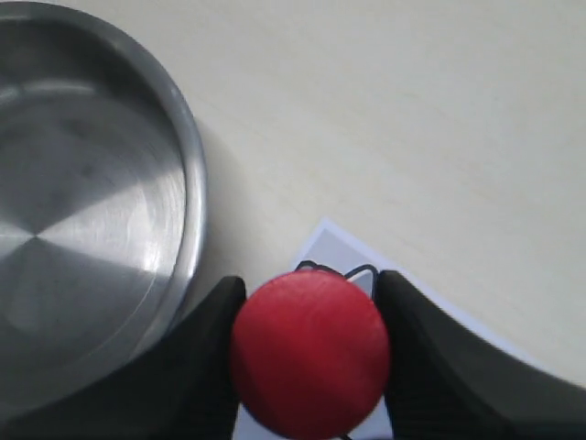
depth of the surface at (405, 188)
about 0.200 meters

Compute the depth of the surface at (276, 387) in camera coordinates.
about 0.093 meters

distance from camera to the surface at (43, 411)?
about 0.060 meters

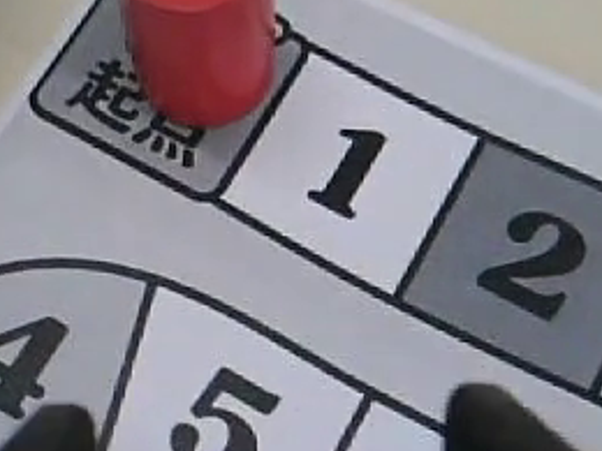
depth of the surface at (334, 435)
about 0.247 meters

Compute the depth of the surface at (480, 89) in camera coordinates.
about 0.276 meters

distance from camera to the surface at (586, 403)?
about 0.251 meters

